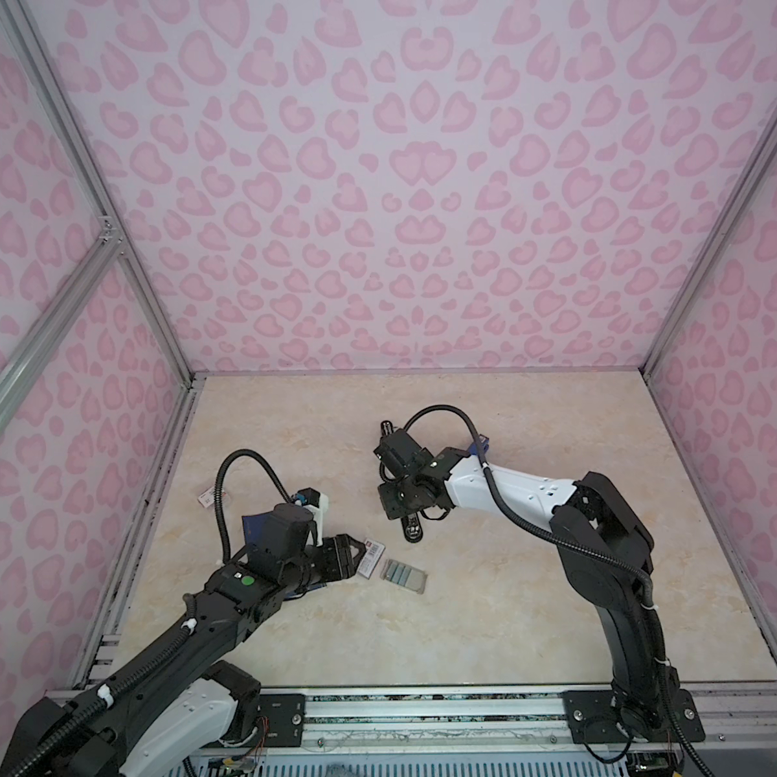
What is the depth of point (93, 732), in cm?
41.4
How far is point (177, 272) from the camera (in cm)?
103.5
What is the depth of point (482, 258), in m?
1.031
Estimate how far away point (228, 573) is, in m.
0.606
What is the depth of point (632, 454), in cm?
107.7
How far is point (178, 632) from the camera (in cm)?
51.4
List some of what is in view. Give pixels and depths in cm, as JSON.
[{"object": "aluminium front rail frame", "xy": [412, 721], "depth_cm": 75.8}]
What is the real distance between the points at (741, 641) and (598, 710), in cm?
29.4
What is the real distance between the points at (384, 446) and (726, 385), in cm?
76.0
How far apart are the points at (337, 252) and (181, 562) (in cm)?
68.8
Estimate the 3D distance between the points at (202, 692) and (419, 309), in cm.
84.4
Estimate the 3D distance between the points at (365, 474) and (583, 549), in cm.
60.9
